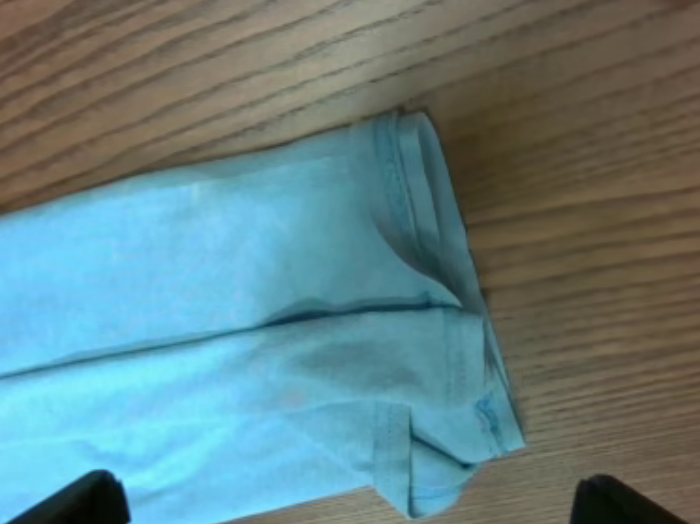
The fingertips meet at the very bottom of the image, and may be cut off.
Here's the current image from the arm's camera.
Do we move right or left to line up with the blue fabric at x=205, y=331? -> left
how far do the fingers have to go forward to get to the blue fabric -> 163 mm
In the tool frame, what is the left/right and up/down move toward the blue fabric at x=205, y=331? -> 64 mm left and 60 mm down
